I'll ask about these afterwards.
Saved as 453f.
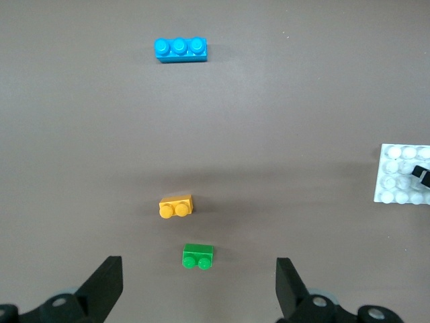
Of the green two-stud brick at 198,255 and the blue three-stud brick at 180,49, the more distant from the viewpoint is the green two-stud brick.
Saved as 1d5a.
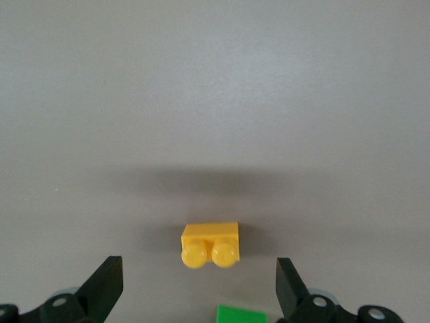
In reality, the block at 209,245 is 4.3 cm wide.
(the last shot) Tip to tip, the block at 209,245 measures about 6.2 cm.
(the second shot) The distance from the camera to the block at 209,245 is 28.7 cm.
